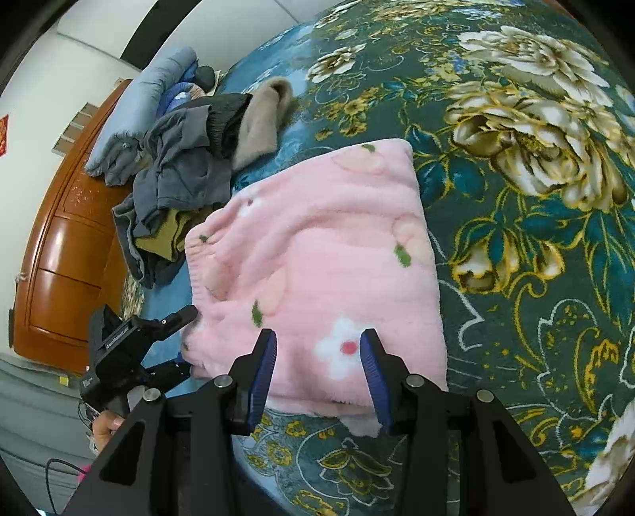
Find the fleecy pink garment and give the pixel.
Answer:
(317, 254)

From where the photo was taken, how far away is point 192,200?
1.310 ft

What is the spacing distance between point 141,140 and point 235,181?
0.657 metres

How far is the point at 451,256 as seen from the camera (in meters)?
0.184

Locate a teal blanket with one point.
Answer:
[535, 167]

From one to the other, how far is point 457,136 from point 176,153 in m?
0.443

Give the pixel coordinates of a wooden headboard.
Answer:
(64, 254)

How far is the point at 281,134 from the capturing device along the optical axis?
40.3 centimetres

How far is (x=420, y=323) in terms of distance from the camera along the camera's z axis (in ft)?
0.433

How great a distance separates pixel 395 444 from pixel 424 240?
0.169 meters

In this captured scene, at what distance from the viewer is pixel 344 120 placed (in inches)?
12.28

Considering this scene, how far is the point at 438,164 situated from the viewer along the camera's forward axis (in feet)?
0.686

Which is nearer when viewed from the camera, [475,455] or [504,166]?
[475,455]

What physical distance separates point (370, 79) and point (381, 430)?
47.8 centimetres

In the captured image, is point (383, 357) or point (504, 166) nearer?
point (383, 357)

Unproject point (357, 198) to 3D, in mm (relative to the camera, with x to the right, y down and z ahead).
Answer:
(30, -55, 172)

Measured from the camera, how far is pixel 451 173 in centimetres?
19.9

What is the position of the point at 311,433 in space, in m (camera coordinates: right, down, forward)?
(-0.006, 0.165, 0.213)

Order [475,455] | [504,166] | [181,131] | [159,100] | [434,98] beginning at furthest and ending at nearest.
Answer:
[159,100] → [181,131] → [434,98] → [504,166] → [475,455]

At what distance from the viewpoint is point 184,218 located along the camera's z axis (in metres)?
0.463
